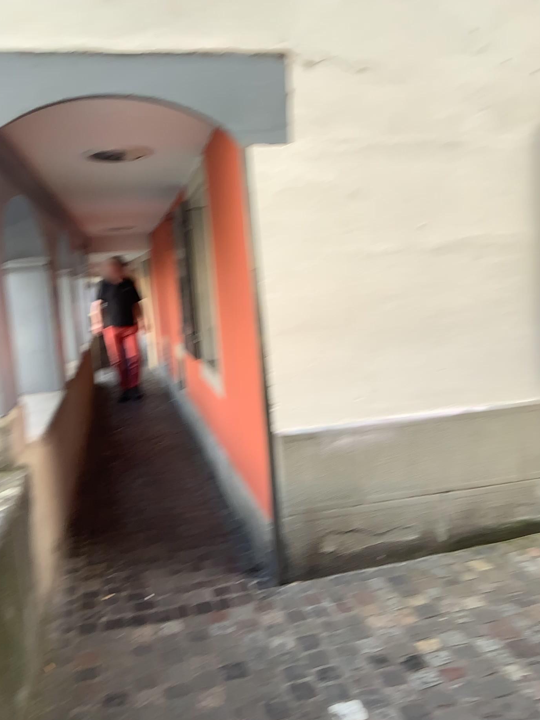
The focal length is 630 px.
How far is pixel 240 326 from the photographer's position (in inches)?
120

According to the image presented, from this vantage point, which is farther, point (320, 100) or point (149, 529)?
point (149, 529)

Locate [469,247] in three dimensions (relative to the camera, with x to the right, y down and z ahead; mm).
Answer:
(955, -538, 2994)

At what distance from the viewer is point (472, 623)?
246cm

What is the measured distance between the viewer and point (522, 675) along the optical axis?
2153mm

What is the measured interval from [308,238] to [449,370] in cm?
94

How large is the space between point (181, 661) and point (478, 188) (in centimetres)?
243

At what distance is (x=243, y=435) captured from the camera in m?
3.28

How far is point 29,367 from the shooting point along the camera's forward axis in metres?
4.54

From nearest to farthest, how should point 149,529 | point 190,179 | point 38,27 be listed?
1. point 38,27
2. point 149,529
3. point 190,179

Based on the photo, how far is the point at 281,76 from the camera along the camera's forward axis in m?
2.72

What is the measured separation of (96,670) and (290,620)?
778 millimetres

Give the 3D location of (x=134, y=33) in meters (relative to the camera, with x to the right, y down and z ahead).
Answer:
(-0.55, -1.34, 2.56)

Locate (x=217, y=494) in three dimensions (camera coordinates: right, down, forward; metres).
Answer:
(-0.35, 0.89, 4.16)

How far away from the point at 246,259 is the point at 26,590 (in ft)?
5.36

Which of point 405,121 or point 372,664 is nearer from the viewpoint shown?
point 372,664

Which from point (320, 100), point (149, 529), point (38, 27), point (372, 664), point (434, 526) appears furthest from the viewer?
point (149, 529)

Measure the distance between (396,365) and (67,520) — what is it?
2.17 m

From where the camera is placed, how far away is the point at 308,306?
2840 mm

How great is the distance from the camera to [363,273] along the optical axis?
2.89 metres

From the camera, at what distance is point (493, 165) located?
117 inches

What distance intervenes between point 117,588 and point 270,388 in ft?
3.91

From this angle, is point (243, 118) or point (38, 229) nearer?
point (243, 118)
